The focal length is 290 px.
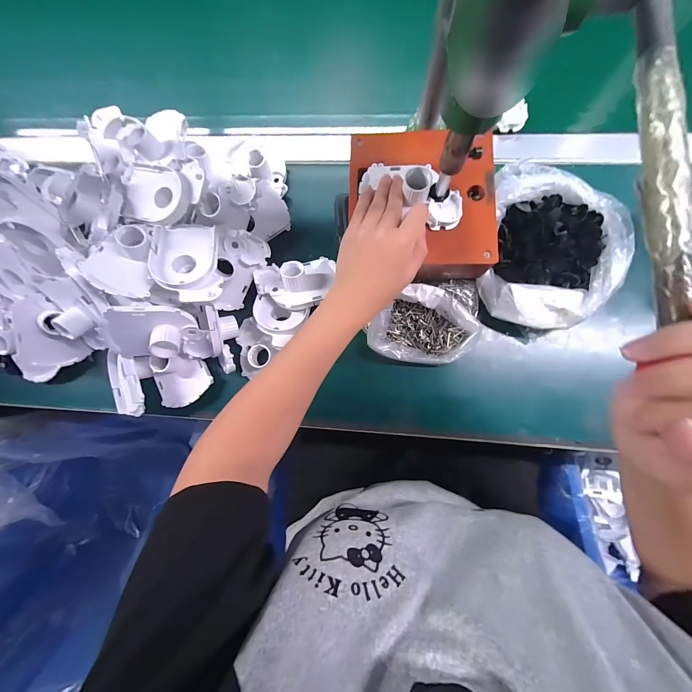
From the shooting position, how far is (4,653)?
1.623 ft

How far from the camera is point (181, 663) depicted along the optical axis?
0.506 ft

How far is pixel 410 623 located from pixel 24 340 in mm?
474

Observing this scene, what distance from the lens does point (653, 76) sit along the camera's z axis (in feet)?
0.504

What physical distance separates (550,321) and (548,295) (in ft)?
0.092

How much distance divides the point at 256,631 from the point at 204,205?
1.233 ft

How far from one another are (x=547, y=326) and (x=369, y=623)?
1.019ft

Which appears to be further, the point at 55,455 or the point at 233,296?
the point at 55,455

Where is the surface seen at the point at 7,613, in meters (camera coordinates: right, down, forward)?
(-0.606, 0.478, 0.526)

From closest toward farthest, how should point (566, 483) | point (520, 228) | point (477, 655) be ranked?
point (477, 655) < point (520, 228) < point (566, 483)

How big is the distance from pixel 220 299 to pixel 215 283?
0.062 metres

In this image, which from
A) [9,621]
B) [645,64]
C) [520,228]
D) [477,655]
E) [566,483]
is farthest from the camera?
[9,621]

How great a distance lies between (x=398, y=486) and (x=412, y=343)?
0.571 feet

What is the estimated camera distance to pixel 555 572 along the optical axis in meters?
0.207

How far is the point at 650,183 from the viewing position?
0.512ft

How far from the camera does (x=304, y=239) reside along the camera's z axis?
0.387 meters

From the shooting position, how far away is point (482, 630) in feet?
0.608

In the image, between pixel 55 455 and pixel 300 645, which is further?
pixel 55 455

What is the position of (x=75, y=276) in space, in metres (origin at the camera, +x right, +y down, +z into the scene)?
(-0.274, -0.071, 0.298)

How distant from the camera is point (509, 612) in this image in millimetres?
190

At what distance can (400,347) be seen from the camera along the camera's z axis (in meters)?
0.348

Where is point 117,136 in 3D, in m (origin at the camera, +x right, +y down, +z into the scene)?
(-0.294, -0.269, 0.379)
